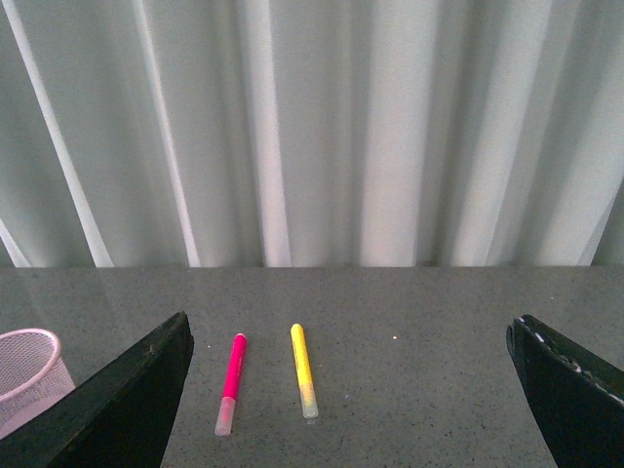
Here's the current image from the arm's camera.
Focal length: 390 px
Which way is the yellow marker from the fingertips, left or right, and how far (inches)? Left 0.7 inches.
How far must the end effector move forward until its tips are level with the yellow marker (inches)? 9.0 inches.
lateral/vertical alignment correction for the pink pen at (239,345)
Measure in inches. Left 3.9 inches, down 11.3 inches.
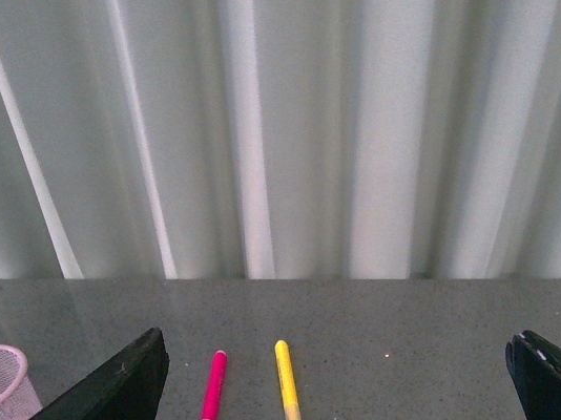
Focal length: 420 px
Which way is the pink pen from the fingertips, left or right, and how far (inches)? Left 3.8 inches.
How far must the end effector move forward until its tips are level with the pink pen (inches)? 8.9 inches.
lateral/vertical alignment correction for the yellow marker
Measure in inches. Left 0.6 inches, down 11.2 inches.
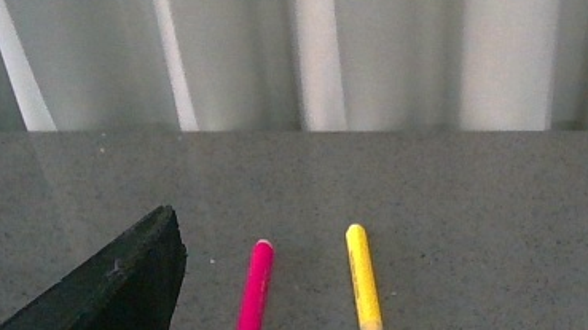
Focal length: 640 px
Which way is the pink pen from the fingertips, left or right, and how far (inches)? Left 3.8 inches.
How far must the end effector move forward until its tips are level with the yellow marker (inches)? 8.6 inches.
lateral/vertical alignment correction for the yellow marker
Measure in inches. Left 0.6 inches, down 11.3 inches.
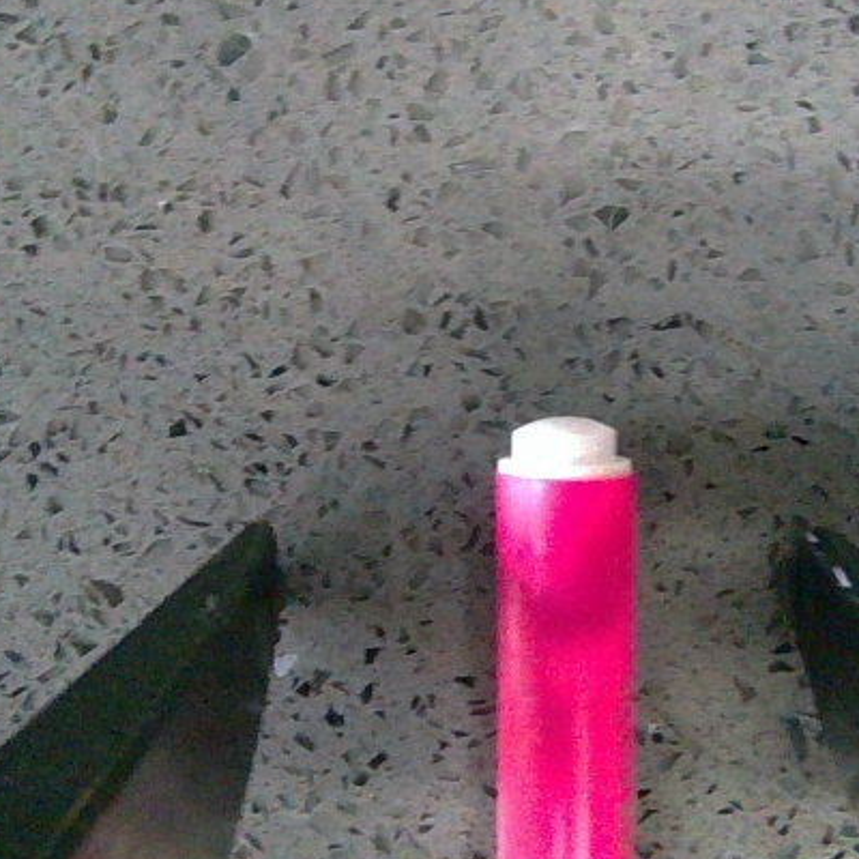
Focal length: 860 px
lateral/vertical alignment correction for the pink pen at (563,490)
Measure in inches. Right 0.2 inches, up 0.5 inches.
